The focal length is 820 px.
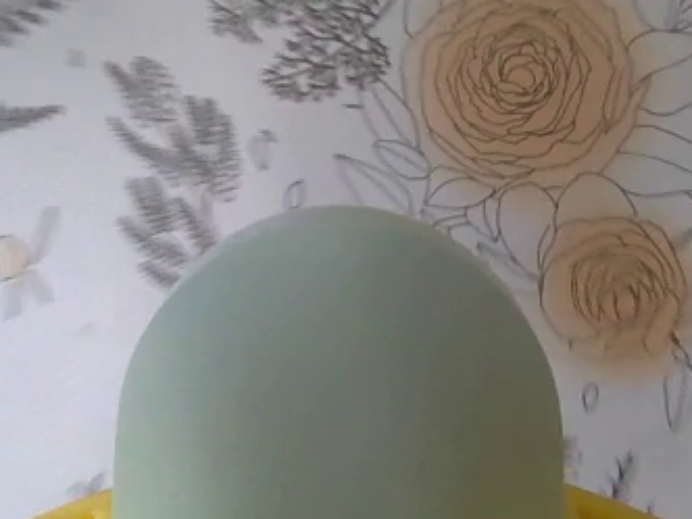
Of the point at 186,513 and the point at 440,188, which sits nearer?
the point at 186,513

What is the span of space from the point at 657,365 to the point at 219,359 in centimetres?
10.6

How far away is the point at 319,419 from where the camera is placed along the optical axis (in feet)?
0.23

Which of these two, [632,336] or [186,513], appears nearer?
[186,513]

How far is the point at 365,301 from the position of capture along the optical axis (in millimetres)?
70

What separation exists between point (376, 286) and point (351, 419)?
0.01 metres

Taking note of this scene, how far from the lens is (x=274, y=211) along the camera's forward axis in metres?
0.15

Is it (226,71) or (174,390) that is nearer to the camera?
(174,390)

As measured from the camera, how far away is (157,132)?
15.2 cm

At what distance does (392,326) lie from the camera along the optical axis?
0.07 meters

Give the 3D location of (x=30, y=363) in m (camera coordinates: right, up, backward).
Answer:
(-0.061, -0.020, -0.157)

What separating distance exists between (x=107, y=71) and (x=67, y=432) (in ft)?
0.23

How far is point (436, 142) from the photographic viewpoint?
150 millimetres

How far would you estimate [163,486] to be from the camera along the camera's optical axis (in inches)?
2.79

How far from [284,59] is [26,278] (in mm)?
65

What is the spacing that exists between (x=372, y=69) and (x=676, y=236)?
6.3 cm

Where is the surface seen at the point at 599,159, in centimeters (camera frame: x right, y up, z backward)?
(4.6, 1.8, -14.8)

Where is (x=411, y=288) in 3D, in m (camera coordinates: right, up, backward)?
(0.006, -0.002, -0.070)

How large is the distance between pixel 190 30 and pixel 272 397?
9.9 centimetres

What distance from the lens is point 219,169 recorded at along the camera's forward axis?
0.498ft

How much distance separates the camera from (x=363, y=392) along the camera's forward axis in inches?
2.74
